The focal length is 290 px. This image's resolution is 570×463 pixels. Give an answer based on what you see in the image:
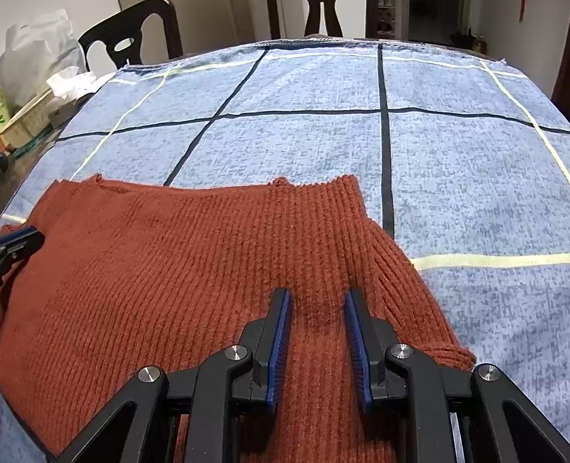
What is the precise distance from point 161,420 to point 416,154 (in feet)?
0.684

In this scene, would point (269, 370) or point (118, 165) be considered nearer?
point (269, 370)

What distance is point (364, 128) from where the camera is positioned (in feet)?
0.708

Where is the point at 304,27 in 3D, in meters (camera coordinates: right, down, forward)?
(0.056, -0.790, 0.920)

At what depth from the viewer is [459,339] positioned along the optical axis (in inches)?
4.17

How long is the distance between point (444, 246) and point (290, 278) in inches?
3.26

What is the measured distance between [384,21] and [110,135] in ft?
10.144

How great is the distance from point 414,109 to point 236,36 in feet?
3.238

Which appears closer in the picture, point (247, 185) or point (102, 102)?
point (247, 185)

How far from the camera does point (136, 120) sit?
0.315m

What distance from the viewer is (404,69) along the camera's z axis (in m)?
0.285

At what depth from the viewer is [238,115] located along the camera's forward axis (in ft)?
0.854

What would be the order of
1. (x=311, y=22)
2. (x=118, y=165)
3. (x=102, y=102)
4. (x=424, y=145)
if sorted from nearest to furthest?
(x=424, y=145), (x=118, y=165), (x=102, y=102), (x=311, y=22)

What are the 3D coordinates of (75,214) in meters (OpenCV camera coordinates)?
(-0.183, -0.013, 0.203)

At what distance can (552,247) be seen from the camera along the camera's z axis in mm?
117

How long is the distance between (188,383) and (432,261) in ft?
0.403

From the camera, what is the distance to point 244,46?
1.223ft

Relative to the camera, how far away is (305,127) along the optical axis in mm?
230

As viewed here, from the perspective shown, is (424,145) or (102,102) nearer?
(424,145)

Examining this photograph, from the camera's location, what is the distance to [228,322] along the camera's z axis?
12.0 cm

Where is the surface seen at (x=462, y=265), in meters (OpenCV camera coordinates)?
(0.090, 0.018, 0.126)

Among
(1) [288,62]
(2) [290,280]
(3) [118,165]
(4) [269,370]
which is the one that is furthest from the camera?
(1) [288,62]

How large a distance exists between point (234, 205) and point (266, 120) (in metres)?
0.111
